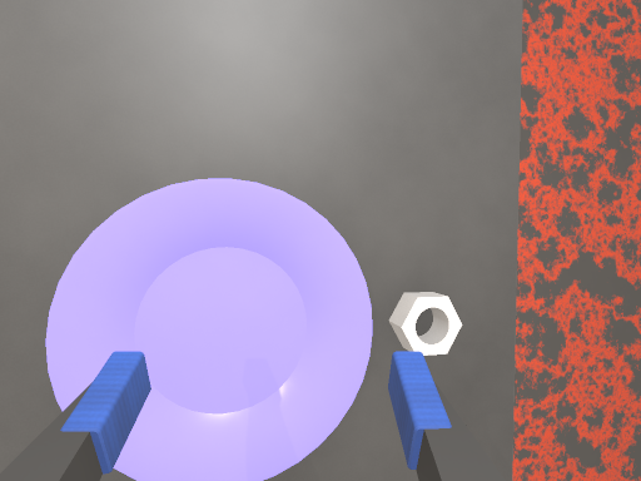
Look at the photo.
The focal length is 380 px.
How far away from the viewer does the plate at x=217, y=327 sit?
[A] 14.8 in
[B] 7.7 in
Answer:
B
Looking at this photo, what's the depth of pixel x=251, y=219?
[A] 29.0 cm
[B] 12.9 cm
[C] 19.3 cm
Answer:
C
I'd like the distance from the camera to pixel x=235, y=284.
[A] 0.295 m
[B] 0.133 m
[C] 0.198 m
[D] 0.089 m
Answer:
C
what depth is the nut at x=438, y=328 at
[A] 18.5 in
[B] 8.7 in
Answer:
B
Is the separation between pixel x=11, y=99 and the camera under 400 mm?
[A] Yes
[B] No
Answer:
A
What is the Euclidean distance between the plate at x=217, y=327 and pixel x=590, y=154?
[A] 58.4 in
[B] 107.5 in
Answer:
A
